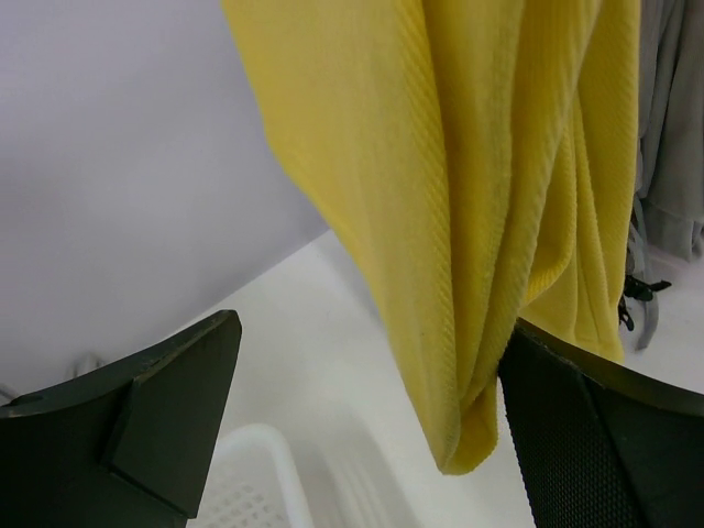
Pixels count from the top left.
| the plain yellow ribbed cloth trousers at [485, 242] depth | 8.7 centimetres |
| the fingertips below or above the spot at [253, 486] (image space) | above |
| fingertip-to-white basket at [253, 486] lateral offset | left by 8.2 centimetres |
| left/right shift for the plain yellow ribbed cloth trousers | right by 2.5 centimetres |
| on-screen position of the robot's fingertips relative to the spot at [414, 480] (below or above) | above |
